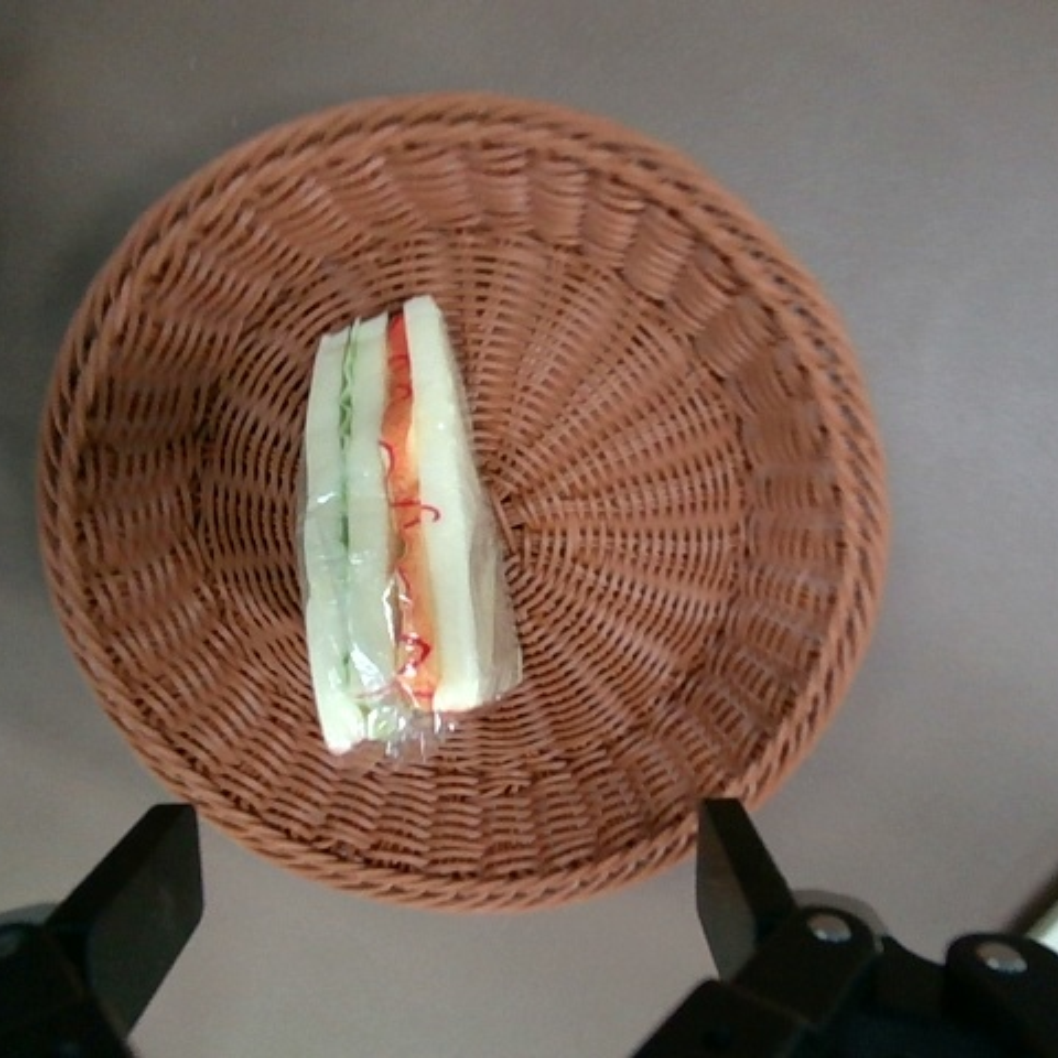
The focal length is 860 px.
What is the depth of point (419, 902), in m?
0.34
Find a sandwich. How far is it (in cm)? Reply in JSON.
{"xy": [400, 530], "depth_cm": 25.6}
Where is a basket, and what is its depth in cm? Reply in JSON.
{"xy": [774, 417], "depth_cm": 30.7}
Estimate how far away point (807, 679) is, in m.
0.31
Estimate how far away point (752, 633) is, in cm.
33.8
